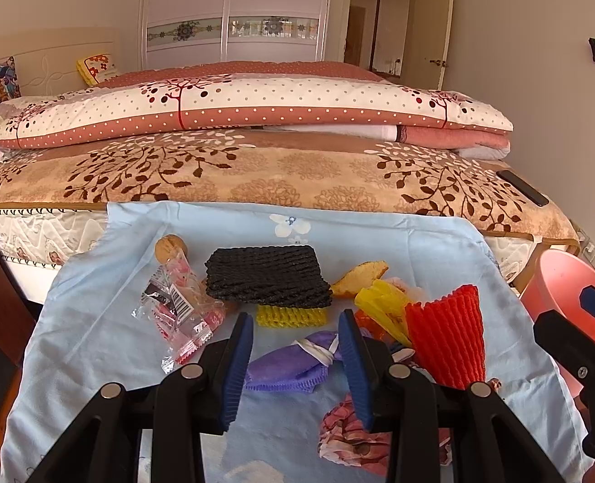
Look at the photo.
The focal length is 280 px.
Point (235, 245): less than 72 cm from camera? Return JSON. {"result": true}
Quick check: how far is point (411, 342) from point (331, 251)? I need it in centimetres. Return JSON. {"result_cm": 16.0}
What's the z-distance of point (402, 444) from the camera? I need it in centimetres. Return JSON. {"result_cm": 4.8}
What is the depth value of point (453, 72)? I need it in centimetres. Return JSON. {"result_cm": 187.3}
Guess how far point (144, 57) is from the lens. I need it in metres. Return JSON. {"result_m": 1.982}
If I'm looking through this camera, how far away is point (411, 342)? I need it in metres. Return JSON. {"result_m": 0.162}
